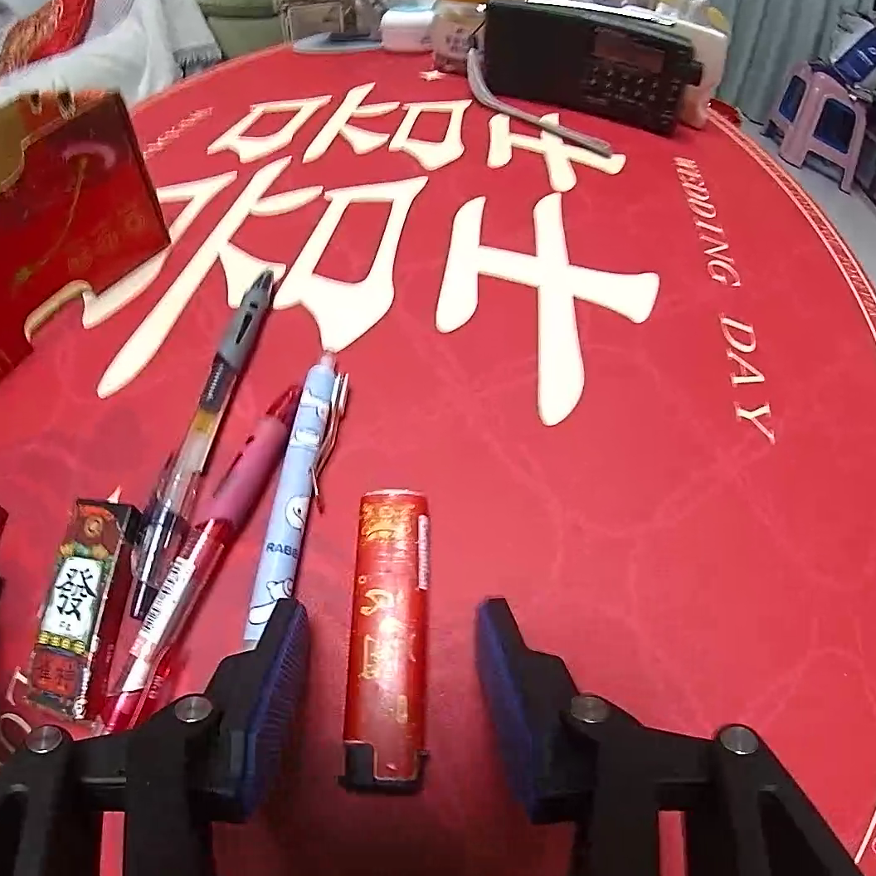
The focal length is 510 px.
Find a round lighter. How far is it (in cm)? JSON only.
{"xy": [389, 602], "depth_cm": 12.1}
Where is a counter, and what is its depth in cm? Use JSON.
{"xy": [758, 577], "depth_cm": 12.7}
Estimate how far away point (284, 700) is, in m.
0.095
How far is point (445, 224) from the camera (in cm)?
21.3
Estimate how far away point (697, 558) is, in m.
0.132
